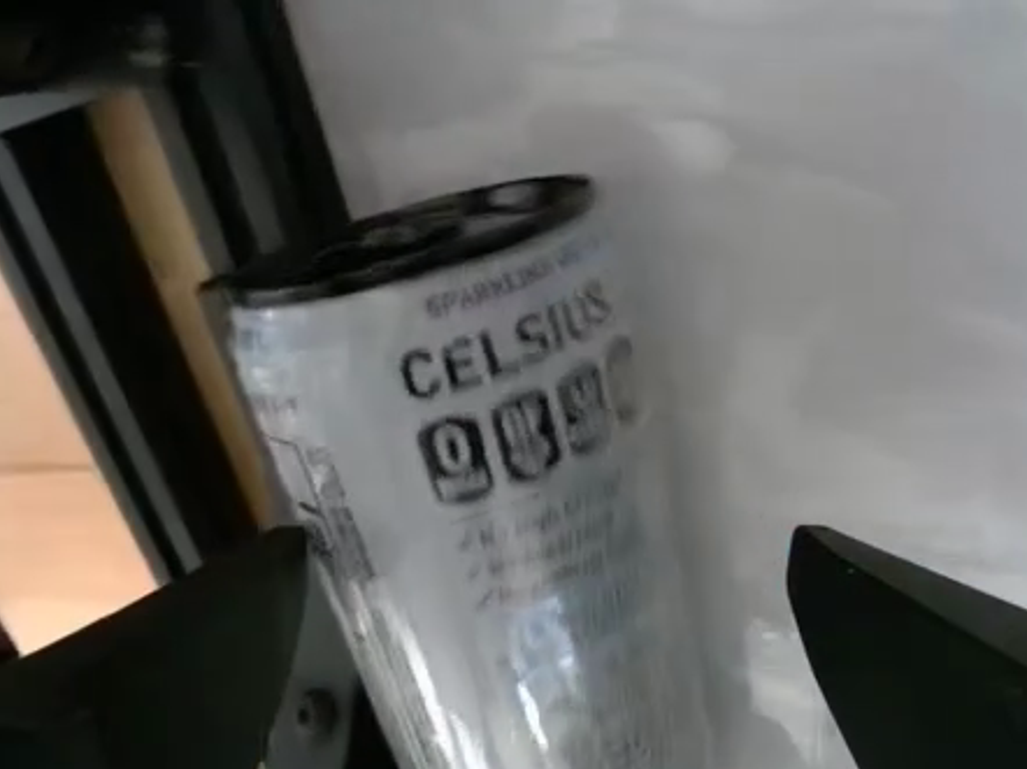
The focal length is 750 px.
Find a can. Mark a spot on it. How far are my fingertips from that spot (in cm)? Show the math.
Where the fingertips would meet: pixel (541, 556), depth ~ 11.0 cm
Can: pixel (435, 340), depth ~ 9.1 cm
Forward = object depth - fingertip depth = 9.1 - 11.0 = -1.9 cm
Right of the fingertips ~ -1.4 cm
Down from the fingertips ~ -2.9 cm
Straight-line distance = sqrt(forward**2 + right**2 + down**2) = sqrt((-1.9)**2 + (-1.4)**2 + (-2.9)**2) = 3.7 cm
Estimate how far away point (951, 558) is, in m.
0.131
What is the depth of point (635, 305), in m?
0.132
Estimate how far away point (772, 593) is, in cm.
14.8
